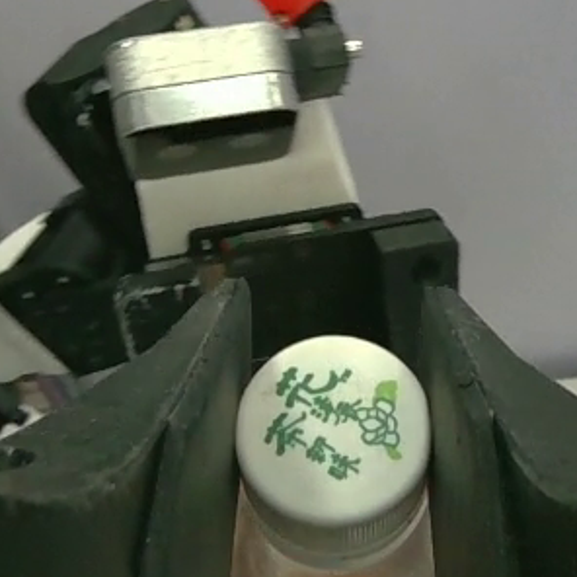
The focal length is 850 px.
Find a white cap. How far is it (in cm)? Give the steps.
Location: (332, 410)
Edge pixels: (333, 336), (333, 554)
Span in pixels = 554 - 336 = 218 px
Physical span ≈ 3.1 cm
Depth = focal length × physical span / span in pixels = 850 × 3.1 / 218 = 12.1 cm
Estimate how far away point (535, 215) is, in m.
0.704
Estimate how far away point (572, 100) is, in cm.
63.6
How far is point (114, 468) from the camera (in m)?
0.071
